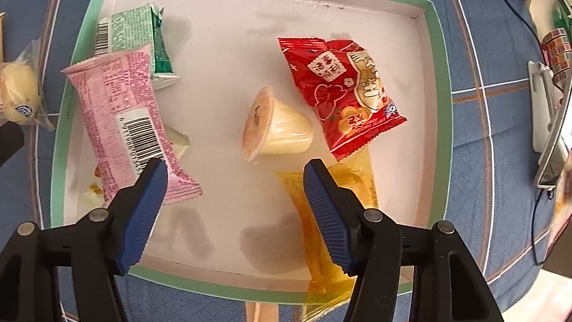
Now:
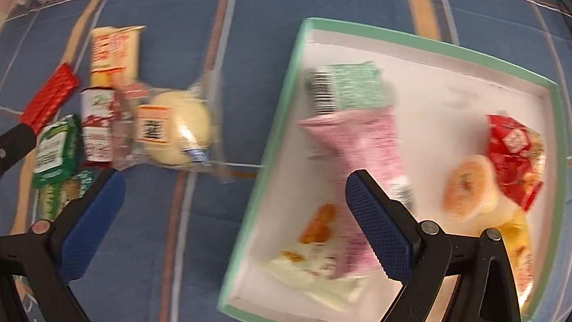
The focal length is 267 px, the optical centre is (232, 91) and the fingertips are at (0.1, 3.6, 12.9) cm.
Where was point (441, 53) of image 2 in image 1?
out of view
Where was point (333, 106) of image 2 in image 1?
[107, 52]
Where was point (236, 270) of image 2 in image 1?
[61, 203]
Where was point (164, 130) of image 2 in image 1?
[0, 95]
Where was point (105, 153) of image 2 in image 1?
out of view
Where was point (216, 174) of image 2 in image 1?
[45, 124]
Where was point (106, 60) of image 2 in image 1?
out of view
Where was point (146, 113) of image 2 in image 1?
out of view
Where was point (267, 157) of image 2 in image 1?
[63, 106]
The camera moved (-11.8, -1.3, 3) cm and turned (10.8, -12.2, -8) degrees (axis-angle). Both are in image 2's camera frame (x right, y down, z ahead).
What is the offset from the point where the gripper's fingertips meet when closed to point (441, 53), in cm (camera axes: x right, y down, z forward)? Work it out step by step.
Match in image 1: out of view, so can't triangulate
Estimated depth: about 17.3 cm
Right of the camera: about 17.7 cm
Down from the camera: about -3.2 cm
From the fingertips = (right, down, depth) - fingertips = (17.7, -3.2, 17.3) - (0.1, 3.6, 12.9) = (17.6, -6.8, 4.4) cm
Between the fingers? no
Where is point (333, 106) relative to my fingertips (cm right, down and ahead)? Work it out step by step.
Match in image 1: (107, 52)
Lens distortion: too large to triangulate
Estimated depth: about 17.0 cm
Right of the camera: about 6.7 cm
Down from the camera: about 1.0 cm
From the fingertips = (right, down, depth) - fingertips = (6.7, 1.0, 17.0) - (0.1, 3.6, 12.9) = (6.6, -2.6, 4.1) cm
Between the fingers? no
